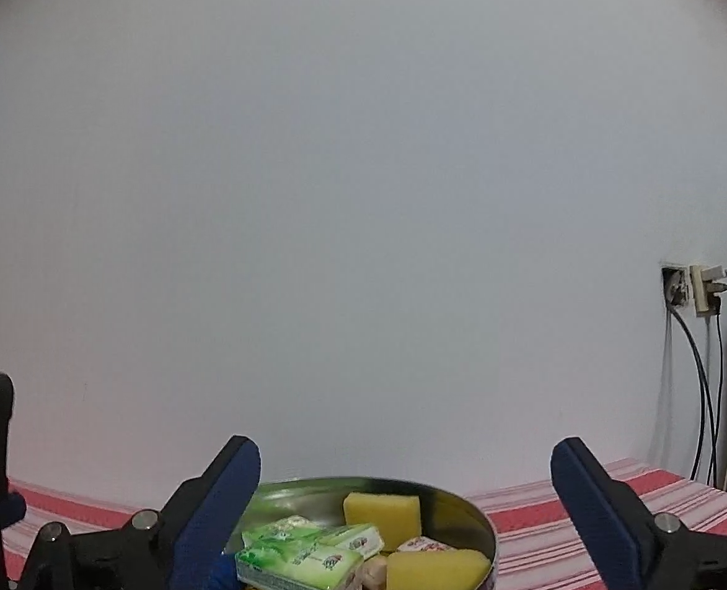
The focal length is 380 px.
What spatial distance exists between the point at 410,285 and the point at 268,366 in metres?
0.249

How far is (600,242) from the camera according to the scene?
0.592m

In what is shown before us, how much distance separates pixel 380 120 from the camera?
58.3 centimetres

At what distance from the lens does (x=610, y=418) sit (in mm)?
590

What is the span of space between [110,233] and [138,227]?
63 mm

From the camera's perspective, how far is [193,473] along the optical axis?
0.539 m

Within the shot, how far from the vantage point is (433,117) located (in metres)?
0.587

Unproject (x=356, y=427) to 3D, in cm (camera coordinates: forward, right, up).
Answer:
(56.0, -1.4, -20.3)

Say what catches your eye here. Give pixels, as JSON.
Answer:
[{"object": "wall socket", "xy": [704, 288]}]

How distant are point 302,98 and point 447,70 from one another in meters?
0.263

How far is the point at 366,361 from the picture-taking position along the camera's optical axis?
56.7 cm

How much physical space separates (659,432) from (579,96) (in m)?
0.742

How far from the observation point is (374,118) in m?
0.582

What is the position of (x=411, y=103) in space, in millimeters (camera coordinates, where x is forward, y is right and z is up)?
(587, 75, 329)

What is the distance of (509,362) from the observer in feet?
1.902
